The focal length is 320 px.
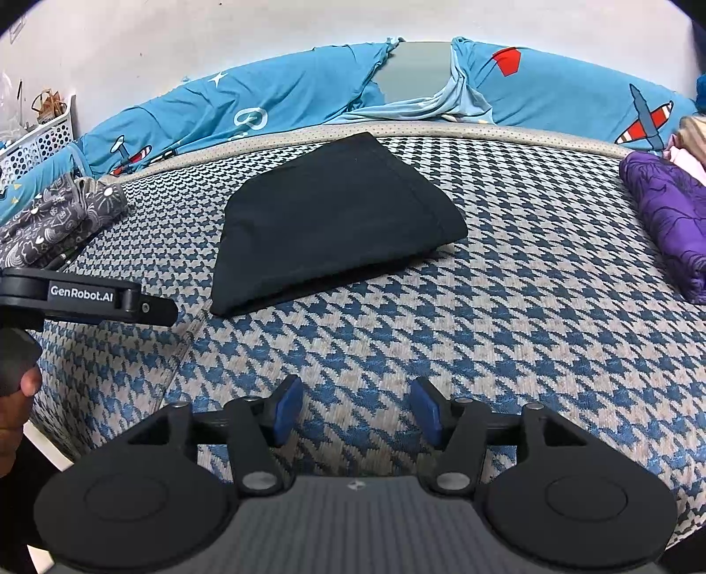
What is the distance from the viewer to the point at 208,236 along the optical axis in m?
0.35

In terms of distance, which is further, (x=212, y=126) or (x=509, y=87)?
(x=212, y=126)

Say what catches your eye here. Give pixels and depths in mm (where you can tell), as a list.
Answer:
- turquoise airplane-print sheet (274,106): 526 mm
- purple folded fabric (671,221)

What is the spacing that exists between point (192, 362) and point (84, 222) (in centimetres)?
39.2

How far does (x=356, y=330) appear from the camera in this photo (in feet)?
0.70

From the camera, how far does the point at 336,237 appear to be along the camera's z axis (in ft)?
0.80

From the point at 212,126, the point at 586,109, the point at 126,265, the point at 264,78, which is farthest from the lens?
the point at 212,126

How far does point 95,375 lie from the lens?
0.21m

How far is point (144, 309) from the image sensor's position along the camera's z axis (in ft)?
0.52

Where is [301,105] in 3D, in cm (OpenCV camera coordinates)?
(-9.7, -36.6, 51.6)

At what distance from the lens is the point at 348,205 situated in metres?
0.27

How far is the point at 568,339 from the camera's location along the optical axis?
0.18 meters

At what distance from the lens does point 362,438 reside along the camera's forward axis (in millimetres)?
161

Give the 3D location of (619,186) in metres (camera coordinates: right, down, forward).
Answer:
(0.359, -0.164, 0.318)

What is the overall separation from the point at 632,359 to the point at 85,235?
26.29 inches

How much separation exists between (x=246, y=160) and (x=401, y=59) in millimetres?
322

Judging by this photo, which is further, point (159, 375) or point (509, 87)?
point (509, 87)

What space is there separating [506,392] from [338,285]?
0.14 meters
